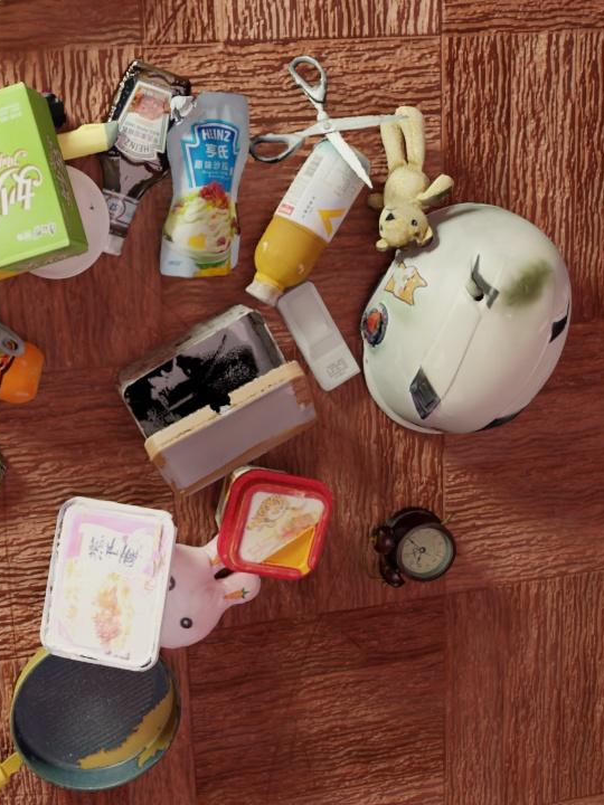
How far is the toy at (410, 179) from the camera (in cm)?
111.0
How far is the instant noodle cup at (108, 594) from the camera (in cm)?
113.0
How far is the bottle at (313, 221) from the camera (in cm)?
111.2
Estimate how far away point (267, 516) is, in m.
1.088
